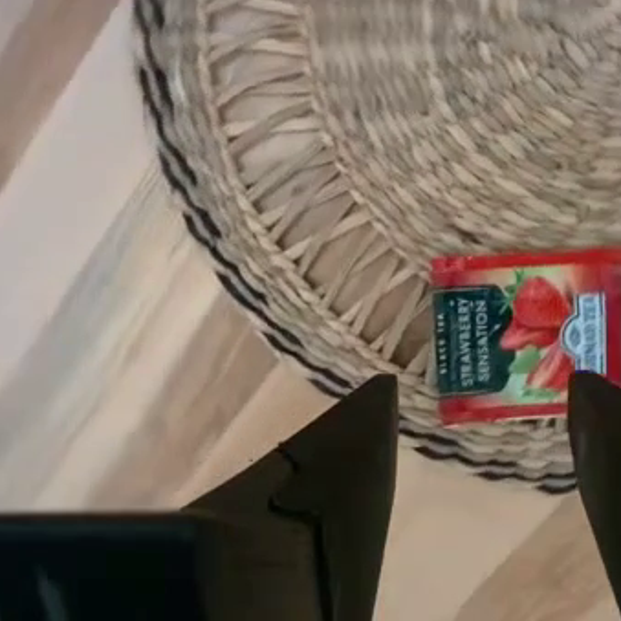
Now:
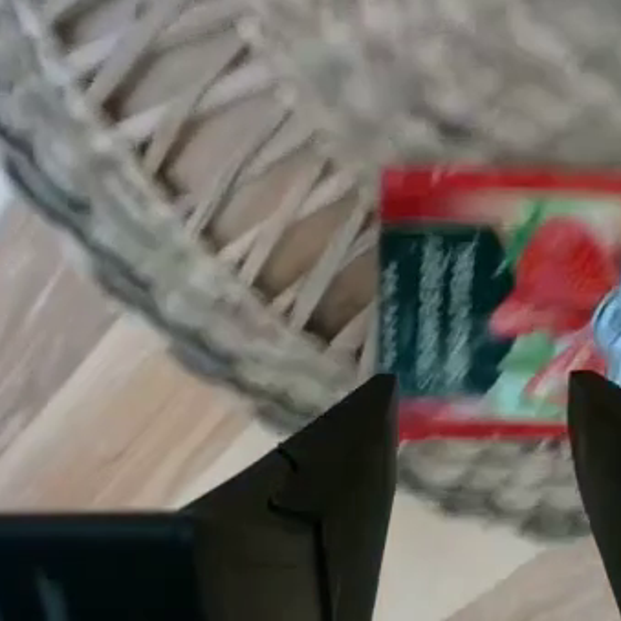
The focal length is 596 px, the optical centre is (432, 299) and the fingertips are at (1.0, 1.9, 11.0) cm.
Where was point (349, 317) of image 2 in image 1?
[416, 351]
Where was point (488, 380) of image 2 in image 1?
[503, 380]
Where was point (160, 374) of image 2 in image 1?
[303, 398]
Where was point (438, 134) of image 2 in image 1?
[461, 239]
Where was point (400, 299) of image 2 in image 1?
[446, 335]
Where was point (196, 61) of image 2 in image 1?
[328, 213]
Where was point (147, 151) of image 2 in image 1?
[300, 262]
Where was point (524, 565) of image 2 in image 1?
[550, 514]
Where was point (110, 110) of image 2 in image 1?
[279, 245]
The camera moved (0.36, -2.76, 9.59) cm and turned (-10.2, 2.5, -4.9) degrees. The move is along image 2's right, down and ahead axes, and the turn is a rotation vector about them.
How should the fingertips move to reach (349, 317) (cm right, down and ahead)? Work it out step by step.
Same point in image 1: (416, 351)
Lens distortion: small
With the camera's turn undone = (416, 351) rotated by (10.2, -2.5, 4.9) degrees = (390, 242)
Parallax in y = 242 - 317 = -75 px
Pixels from centre = 242 - 299 = -57 px
Depth = (focal length · move down - pixels from centre · move ahead) / parallax = (596 · (-2.76) - (-57) · 9.59) / (-75) = (-1644.96 - (-546.63)) / (-75) = -1098.33 / (-75) = 14.6 cm
Right of the camera = (x - centre x) · depth / focal length = (349 - 432) · 14.6 / 596 = -2.0 cm
Down from the camera = (y - centre y) · depth / focal length = (317 - 299) · 14.6 / 596 = 0.4 cm
From the fingertips = (right, down, depth) - fingertips = (-2.0, 0.4, 14.6) - (1.0, 1.9, 11.0) = (-3.0, -1.5, 3.6) cm
Is that point where the fingertips would close? no
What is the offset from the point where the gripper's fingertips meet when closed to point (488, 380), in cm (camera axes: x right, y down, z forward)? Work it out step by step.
Same point in image 1: (503, 380)
Lens distortion: small
With the camera's turn undone = (503, 380) rotated by (10.2, -2.5, 4.9) degrees = (474, 278)
Parallax in y = 278 - 380 = -102 px
Pixels from centre = 278 - 299 = -21 px
Depth = (focal length · move down - pixels from centre · move ahead) / parallax = (596 · (-2.76) - (-21) · 9.59) / (-102) = (-1644.96 - (-201.39)) / (-102) = -1443.57 / (-102) = 14.2 cm
Right of the camera = (x - centre x) · depth / focal length = (488 - 432) · 14.2 / 596 = 1.3 cm
Down from the camera = (y - centre y) · depth / focal length = (380 - 299) · 14.2 / 596 = 1.9 cm
From the fingertips = (right, down, depth) - fingertips = (1.3, 1.9, 14.2) - (1.0, 1.9, 11.0) = (0.3, 0.0, 3.2) cm
Is that point where the fingertips would close? no
